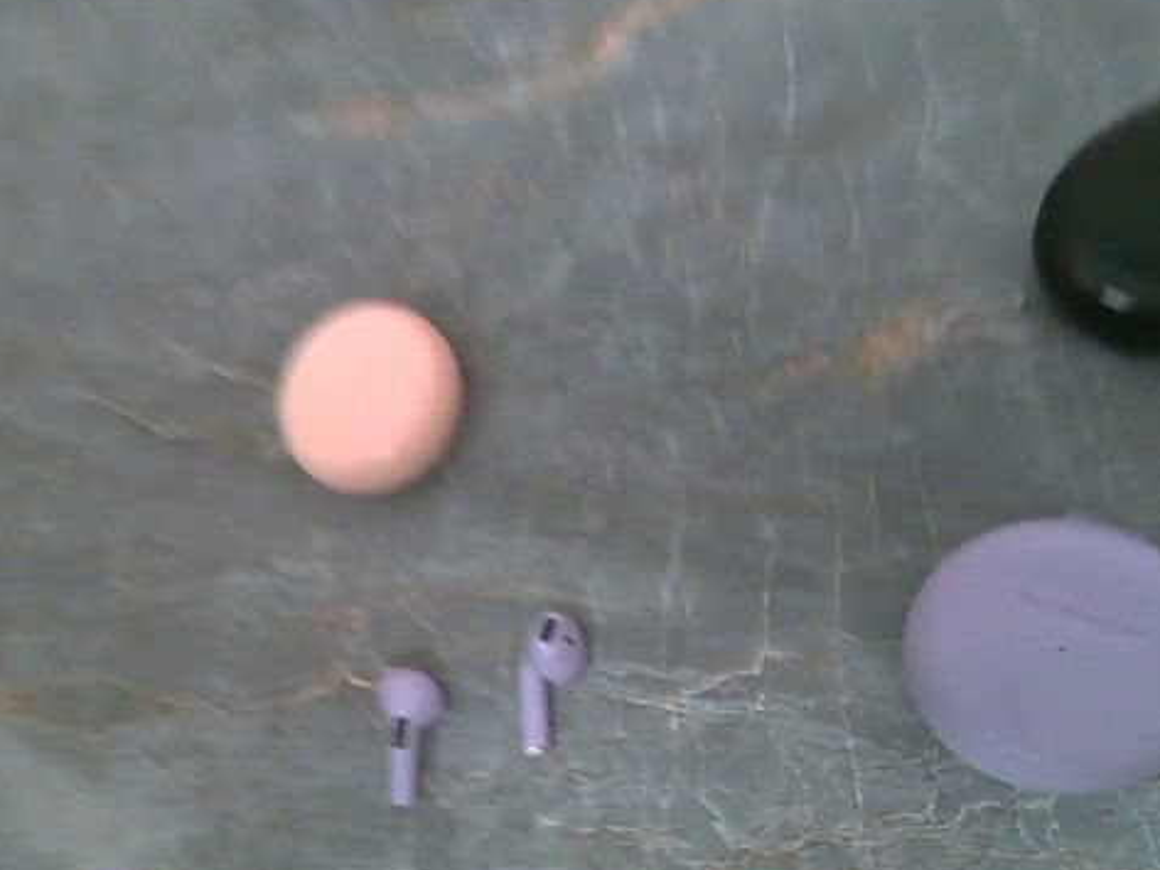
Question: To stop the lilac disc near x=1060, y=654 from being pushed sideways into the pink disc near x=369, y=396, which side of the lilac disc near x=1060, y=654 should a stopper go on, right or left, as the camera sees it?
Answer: Left.

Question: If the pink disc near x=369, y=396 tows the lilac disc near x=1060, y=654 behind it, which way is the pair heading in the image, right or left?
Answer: Left.

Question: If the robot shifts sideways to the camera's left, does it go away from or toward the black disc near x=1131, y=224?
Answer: Away from.

